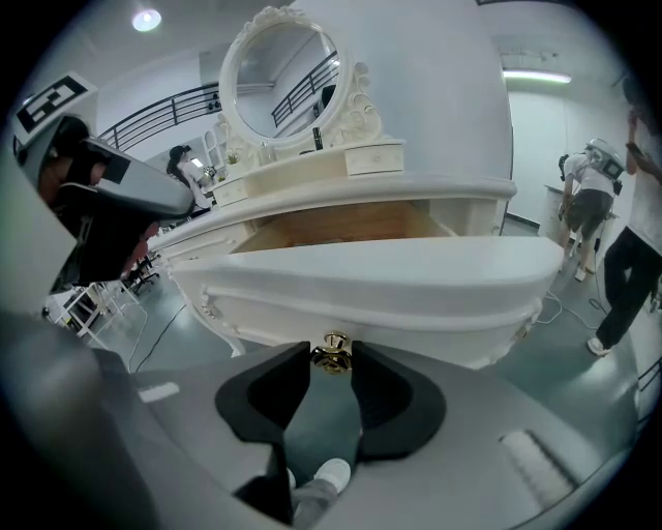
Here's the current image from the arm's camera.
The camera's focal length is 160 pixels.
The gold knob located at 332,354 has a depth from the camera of 10.0 centimetres.
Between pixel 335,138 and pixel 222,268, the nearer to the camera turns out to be pixel 222,268.
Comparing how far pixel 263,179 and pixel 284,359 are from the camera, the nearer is pixel 284,359.
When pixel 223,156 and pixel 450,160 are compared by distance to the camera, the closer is pixel 450,160.
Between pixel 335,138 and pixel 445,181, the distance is 47.8 centimetres.
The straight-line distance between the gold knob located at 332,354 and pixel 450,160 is 73.9 centimetres.
